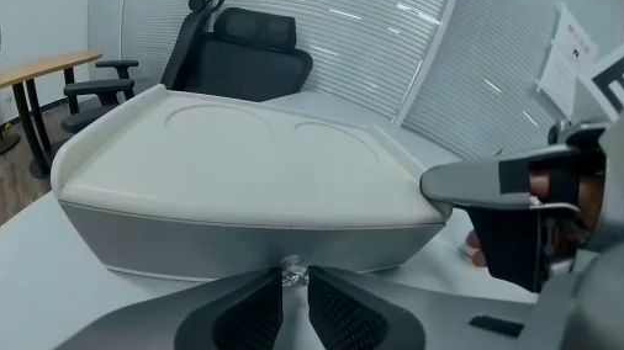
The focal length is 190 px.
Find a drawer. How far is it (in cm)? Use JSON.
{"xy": [185, 242], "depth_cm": 7.6}
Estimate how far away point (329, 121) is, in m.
0.191
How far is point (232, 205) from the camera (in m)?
0.076
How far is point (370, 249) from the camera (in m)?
0.108
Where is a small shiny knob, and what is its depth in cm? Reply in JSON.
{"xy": [292, 269], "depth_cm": 8.9}
